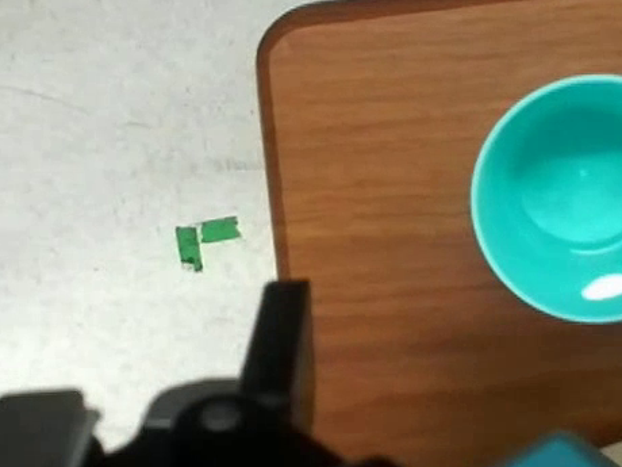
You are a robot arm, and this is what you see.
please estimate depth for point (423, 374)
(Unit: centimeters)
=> Around 27 centimetres.
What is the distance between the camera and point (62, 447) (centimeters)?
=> The depth is 11 centimetres.
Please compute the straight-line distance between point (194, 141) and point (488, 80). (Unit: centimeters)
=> Close to 80 centimetres.
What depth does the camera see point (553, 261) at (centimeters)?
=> 21 centimetres, roughly.
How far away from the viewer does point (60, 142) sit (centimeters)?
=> Somewhere near 108 centimetres.
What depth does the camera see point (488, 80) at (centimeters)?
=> Around 25 centimetres.
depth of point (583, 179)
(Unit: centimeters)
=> It's about 22 centimetres away.
